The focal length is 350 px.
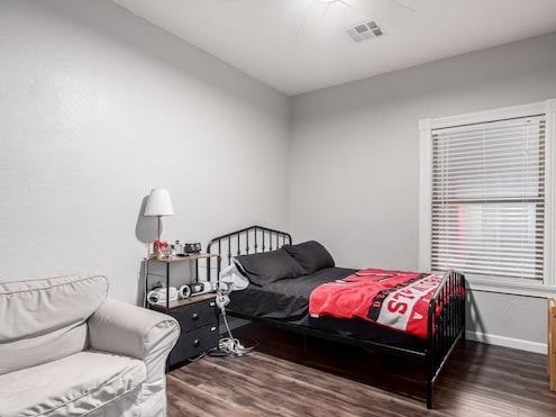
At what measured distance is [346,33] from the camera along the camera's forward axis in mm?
3059

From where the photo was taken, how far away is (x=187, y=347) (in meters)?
2.69

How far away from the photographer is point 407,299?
2392 millimetres

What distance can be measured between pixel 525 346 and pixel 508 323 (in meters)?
0.22

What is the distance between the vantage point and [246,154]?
392cm

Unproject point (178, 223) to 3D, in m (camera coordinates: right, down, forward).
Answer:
(-0.90, 0.13, 3.10)

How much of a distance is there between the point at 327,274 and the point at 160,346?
79.9 inches

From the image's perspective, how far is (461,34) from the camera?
311cm

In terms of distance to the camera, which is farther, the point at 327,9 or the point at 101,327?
the point at 327,9

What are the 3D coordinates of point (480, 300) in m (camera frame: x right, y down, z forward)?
(1.94, 0.89, 3.35)

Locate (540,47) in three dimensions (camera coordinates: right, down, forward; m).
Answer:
(2.29, -1.40, 3.13)

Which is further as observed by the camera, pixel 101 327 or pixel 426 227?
pixel 426 227

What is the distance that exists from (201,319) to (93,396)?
50.4 inches

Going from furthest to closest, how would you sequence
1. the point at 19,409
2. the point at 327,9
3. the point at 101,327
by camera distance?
1. the point at 327,9
2. the point at 101,327
3. the point at 19,409

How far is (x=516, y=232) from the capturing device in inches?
127

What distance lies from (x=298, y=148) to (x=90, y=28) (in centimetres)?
267

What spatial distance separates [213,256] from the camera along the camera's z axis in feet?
10.3

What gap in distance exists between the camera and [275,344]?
3.25m

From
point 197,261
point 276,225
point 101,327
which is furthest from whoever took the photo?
point 276,225

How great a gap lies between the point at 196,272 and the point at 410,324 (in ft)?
6.34

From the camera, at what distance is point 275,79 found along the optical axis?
13.4 feet

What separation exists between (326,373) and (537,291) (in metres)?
2.06

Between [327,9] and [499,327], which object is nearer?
[327,9]
